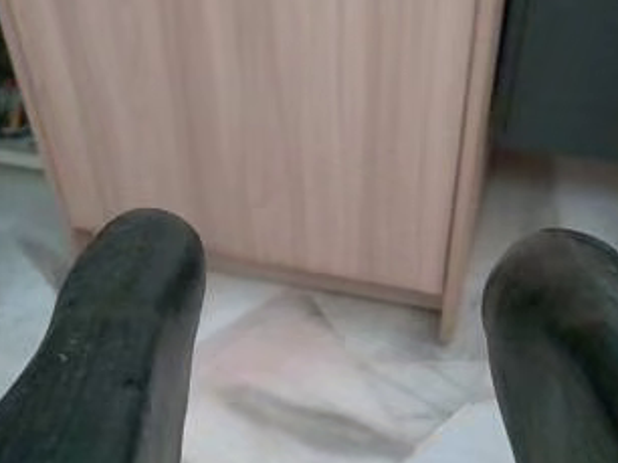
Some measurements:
Operator: From where this photo was taken, how far away is point (x=265, y=239)? (in cm) Leave out the unit.
Robot: 110.9
Operator: From where this photo was taken, how far away is point (x=170, y=286)? (in cm) Leave out the unit.
Robot: 8.6
Operator: From where this photo was taken, how far away is point (x=312, y=284)? (in cm) Leave out the unit.
Robot: 117.5
